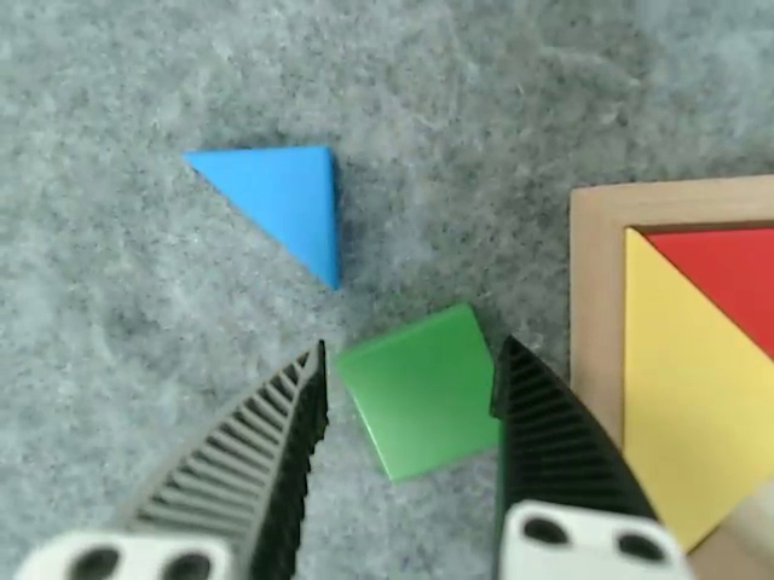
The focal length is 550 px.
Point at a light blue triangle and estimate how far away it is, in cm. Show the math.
Location: (284, 199)
Edges: (259, 224), (327, 147)
Apparent span = √((327 − 259)² + (224 − 147)²) = 103 px
Physical span ≈ 2.2 cm
Distance = focal length × physical span ÷ apparent span = 550 × 2.2 ÷ 103 = 11.7 cm
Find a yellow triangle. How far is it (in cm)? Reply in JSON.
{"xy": [689, 400], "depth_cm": 11.8}
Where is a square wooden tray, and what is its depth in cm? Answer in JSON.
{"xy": [593, 303], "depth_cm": 11.5}
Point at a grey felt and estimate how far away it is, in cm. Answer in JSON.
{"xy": [122, 73], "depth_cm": 11.9}
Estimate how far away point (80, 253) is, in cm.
12.7
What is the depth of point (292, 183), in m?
0.12
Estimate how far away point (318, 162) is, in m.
0.12
